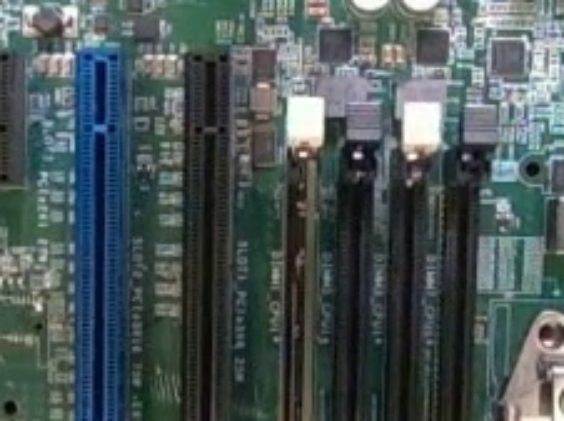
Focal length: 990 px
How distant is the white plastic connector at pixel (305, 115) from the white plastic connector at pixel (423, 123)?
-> 2.0 centimetres.
